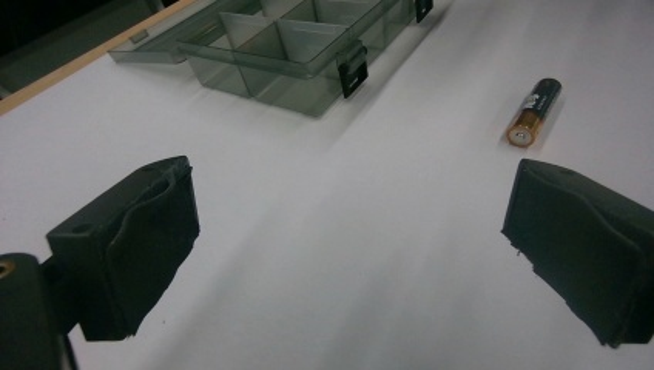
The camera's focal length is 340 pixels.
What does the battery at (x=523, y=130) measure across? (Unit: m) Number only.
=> 0.013
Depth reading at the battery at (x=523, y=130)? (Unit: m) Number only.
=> 0.176
